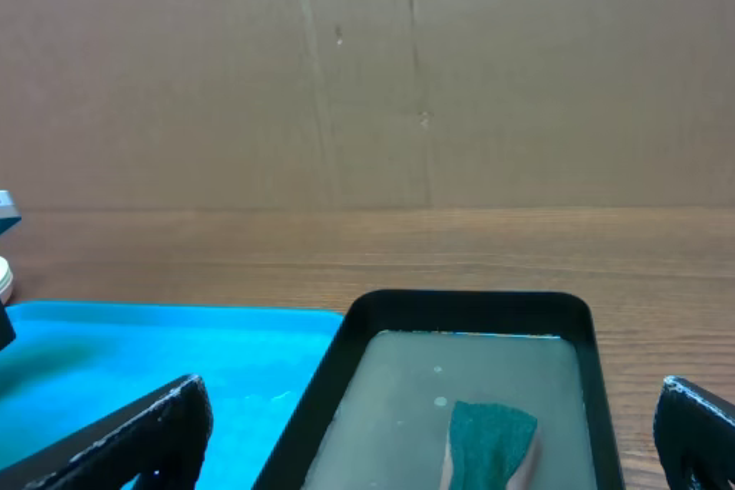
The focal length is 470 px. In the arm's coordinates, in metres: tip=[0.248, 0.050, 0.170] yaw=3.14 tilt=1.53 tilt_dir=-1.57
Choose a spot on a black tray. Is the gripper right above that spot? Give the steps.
Black tray: pixel (391, 310)
Going straight down, the gripper lands: below the picture
Error right in the picture ≈ -0.050 m
Error up in the picture ≈ 0.256 m
Picture right, in the arm's axes = (cos(yaw), sin(yaw)) = (cos(3.14), sin(3.14)) = (-1.000, 0.002)
Picture up, in the arm's axes = (-sin(yaw), cos(yaw)) = (-0.002, -1.000)
Move = error right * picture right + error up * picture up = -0.050 * (-1.000, 0.002) + 0.256 * (-0.002, -1.000) = (0.049, -0.256) m
New position = tip + move = (0.248, 0.050) + (0.049, -0.256) = (0.297, -0.206) m
Distance to move = sqrt(0.049^2 + (-0.256)^2) = 0.261 m
Lined up (within 0.02 m)? 0.261 >= 0.02, so no
